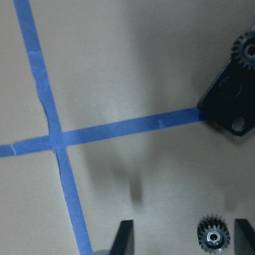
Estimate the sideways and vertical offset of the small black bearing gear at (214, 235) from the gripper's line of sight. -> right by 22 mm; down by 11 mm
what's the forward distance to the small black bearing gear at (214, 235) from the fingertips along the gripper's pointing direction -> about 20 mm
